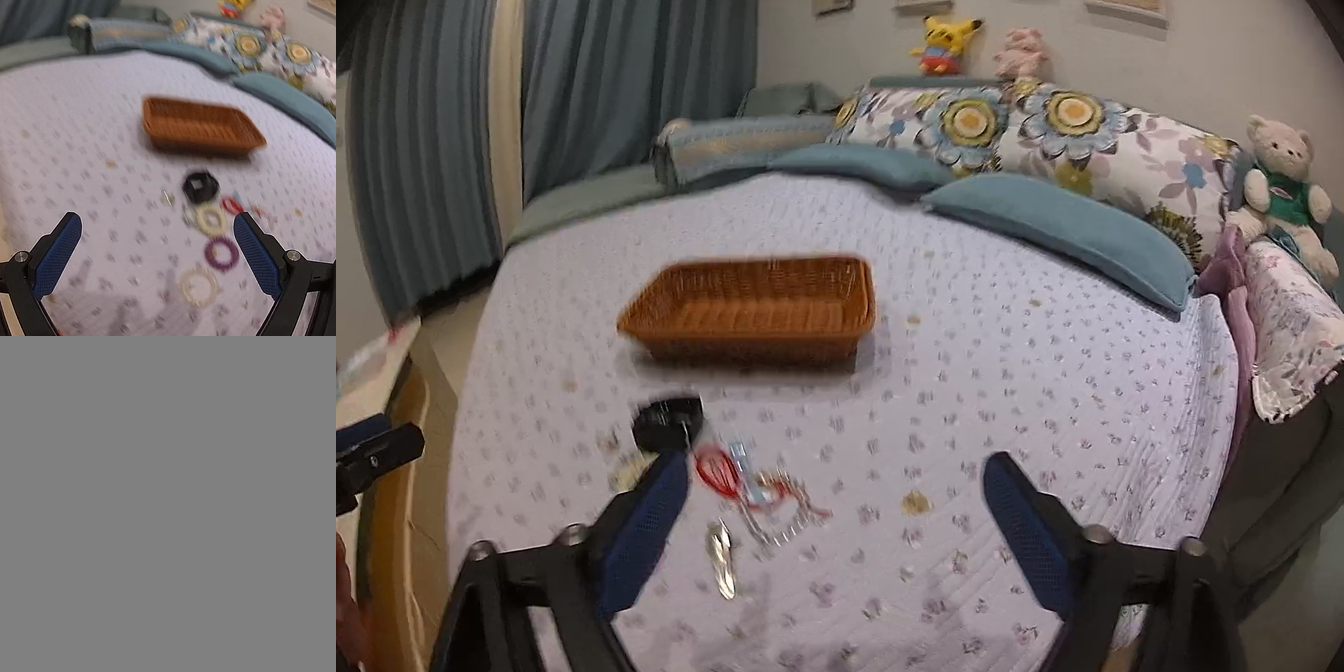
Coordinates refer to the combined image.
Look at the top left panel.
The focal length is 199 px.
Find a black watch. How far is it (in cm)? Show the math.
Pixel: (200, 187)
Edge pixels: (183, 192), (218, 182)
Size in the image = √((218 − 183)² + (192 − 182)²) = 36 px
Actual size ≈ 6.0 cm
Distance = focal length × actual size / size in the image = 199 × 6.0 / 36 = 33.2 cm
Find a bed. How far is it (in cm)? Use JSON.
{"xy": [60, 137], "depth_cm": 38.3}
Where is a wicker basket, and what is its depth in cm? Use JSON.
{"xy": [200, 126], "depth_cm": 52.8}
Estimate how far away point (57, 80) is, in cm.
64.5
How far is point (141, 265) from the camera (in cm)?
22.0
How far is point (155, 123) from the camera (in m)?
0.500
